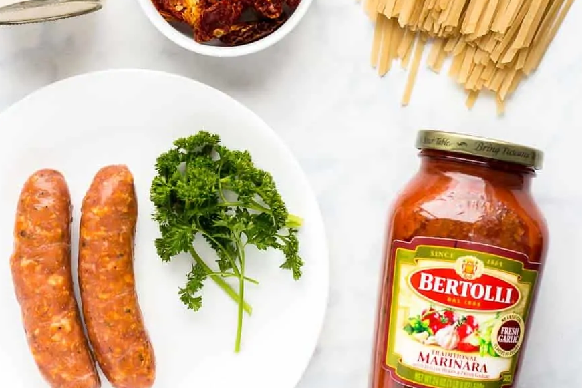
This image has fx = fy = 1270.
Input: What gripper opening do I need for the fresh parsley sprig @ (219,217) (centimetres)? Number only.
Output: 6.7
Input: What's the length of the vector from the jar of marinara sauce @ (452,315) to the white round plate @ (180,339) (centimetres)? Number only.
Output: 15.2
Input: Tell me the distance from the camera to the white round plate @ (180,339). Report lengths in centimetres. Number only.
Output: 67.2
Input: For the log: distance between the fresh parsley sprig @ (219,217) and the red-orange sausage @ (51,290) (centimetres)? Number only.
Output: 9.2
